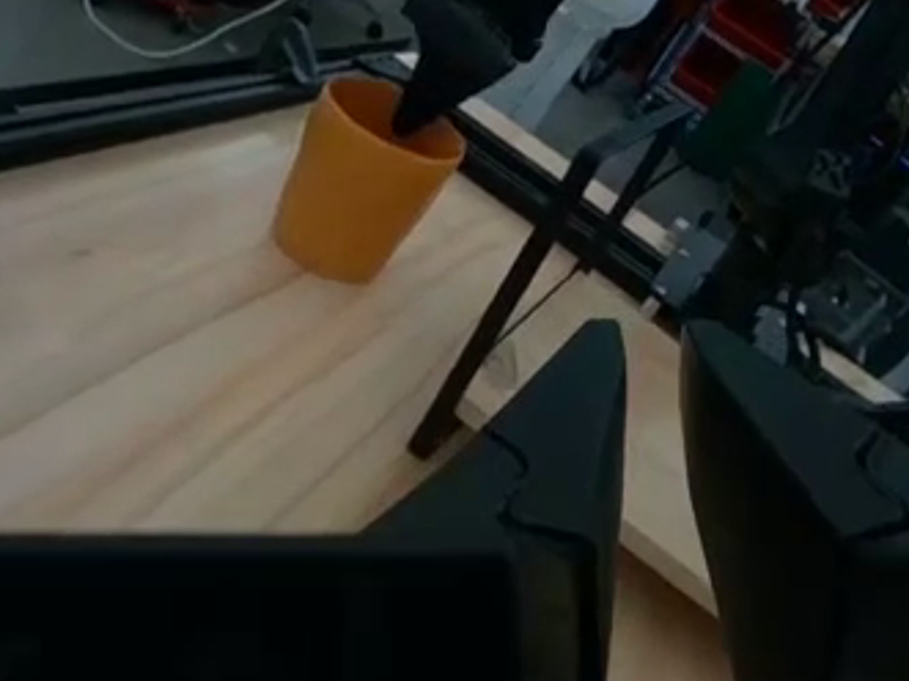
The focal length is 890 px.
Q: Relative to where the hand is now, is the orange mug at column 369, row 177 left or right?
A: left
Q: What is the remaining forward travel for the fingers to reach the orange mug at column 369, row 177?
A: It's 36.4 cm.
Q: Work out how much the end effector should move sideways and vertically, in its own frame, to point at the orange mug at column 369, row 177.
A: It's 12.3 cm to the left and 9.2 cm down in the gripper's frame.
